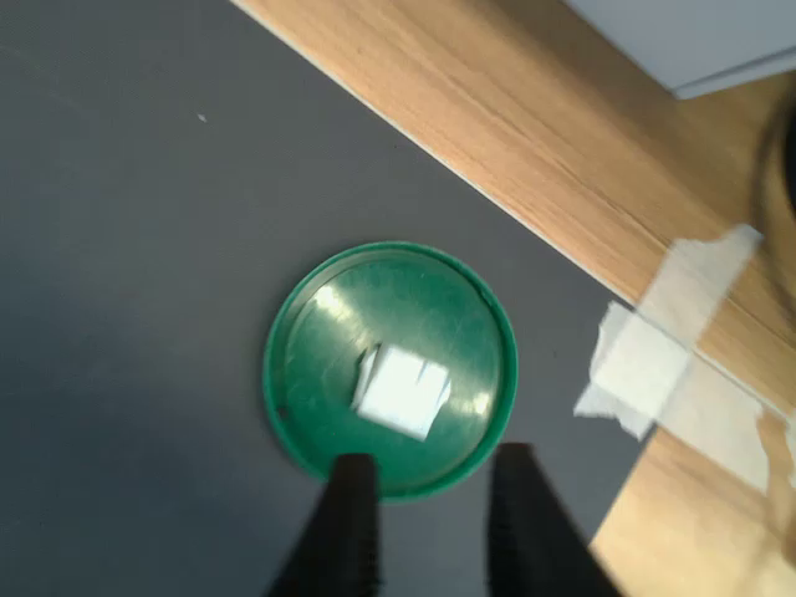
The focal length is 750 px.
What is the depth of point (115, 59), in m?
0.229
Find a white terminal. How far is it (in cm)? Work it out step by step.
Pixel: (402, 392)
Endpoints: (366, 376), (440, 407)
Apparent size = √((440 − 366)² + (407 − 376)²) = 80 px
Physical size ≈ 2.8 cm
Depth = focal length × physical size / apparent size = 750 × 2.8 / 80 = 26.2 cm
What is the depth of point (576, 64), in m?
0.277
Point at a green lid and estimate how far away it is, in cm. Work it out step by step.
Pixel: (323, 323)
Endpoints: (271, 326), (512, 410)
Apparent size = √((512 − 271)² + (410 − 326)²) = 255 px
Physical size ≈ 9.0 cm
Depth = focal length × physical size / apparent size = 750 × 9.0 / 255 = 26.5 cm
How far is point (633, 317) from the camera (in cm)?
28.7
